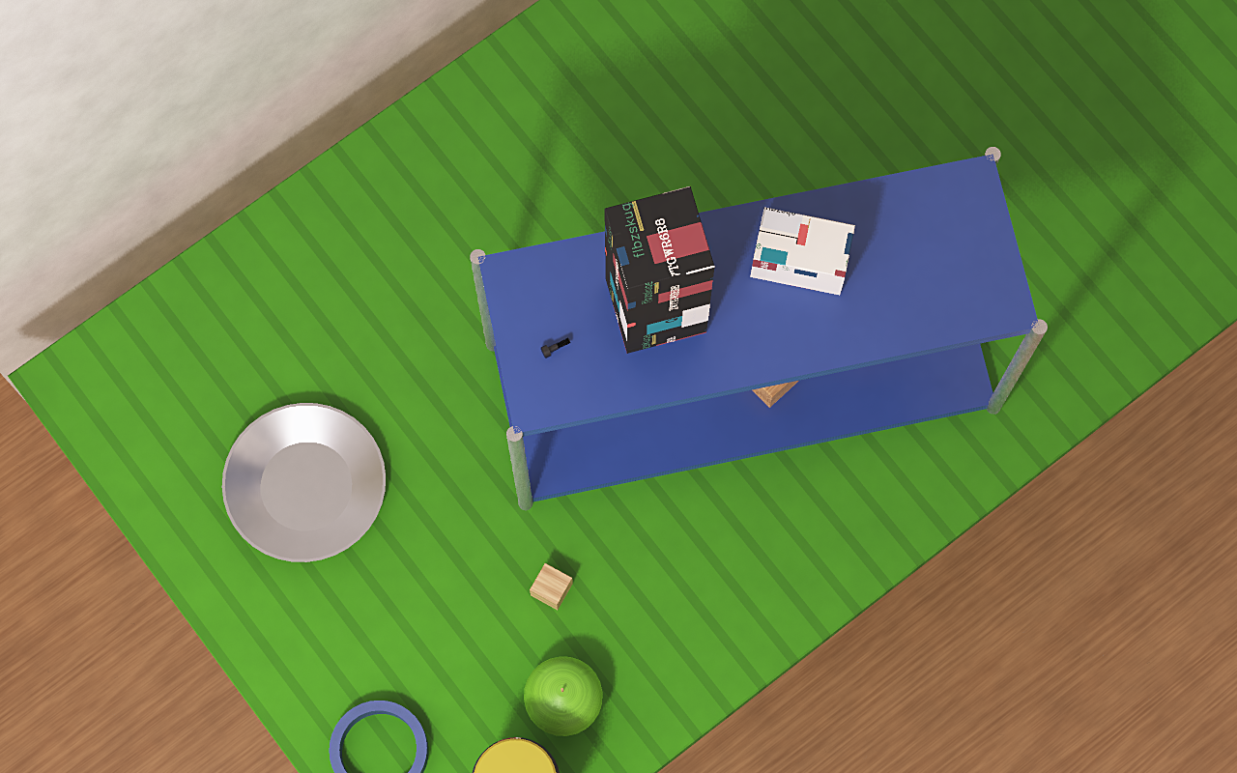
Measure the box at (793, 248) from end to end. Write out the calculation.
Physical size ≈ 8.4 cm
Endpoints: (756, 241), (847, 260)
Size in the image = √((847 - 756)² + (260 - 241)²) = 93 px
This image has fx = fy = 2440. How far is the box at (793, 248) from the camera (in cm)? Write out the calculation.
Depth = focal length × physical size / size in the image = 2440 × 8.4 / 93 = 220.4 cm
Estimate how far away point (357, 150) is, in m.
2.596
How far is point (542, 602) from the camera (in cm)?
246.6
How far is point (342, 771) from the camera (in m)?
2.397
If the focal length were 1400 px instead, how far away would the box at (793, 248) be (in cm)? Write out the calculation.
Depth = focal length × physical size / size in the image = 1400 × 8.4 / 93 = 126.5 cm
